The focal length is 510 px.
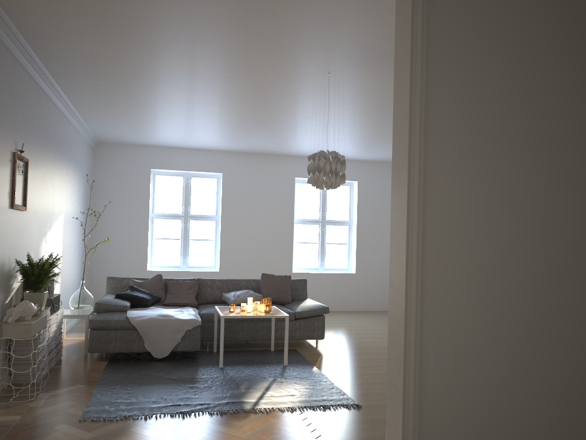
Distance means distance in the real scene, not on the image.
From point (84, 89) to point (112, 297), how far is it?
7.46ft

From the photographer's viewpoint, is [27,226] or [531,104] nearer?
[531,104]

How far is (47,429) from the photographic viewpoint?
322 centimetres

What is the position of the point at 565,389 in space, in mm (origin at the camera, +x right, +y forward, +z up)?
(1102, 2055, -655)

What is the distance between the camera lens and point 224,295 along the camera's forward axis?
6.30m

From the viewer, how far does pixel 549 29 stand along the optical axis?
2.07m

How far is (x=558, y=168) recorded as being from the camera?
6.79 ft

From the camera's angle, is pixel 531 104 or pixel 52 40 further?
pixel 52 40

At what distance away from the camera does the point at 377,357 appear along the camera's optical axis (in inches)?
220

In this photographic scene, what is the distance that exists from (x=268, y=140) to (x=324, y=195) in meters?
2.07

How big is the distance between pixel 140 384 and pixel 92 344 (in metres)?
0.99

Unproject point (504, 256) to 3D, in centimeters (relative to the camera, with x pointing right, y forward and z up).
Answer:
(83, 200, -11)

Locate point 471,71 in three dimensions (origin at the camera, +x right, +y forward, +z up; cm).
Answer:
(70, 198, 61)

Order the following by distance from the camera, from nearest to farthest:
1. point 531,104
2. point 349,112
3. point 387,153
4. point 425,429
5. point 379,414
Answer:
point 425,429 → point 531,104 → point 379,414 → point 349,112 → point 387,153

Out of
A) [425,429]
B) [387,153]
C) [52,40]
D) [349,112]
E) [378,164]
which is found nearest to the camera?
[425,429]

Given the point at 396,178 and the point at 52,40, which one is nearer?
the point at 396,178

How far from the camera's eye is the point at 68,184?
6.48 meters

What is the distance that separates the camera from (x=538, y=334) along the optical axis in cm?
203

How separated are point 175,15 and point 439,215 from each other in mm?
2551

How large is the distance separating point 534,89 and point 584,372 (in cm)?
117

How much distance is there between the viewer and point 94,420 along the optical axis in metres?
3.38

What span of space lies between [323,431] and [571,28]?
105 inches

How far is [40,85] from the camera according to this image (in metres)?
4.92
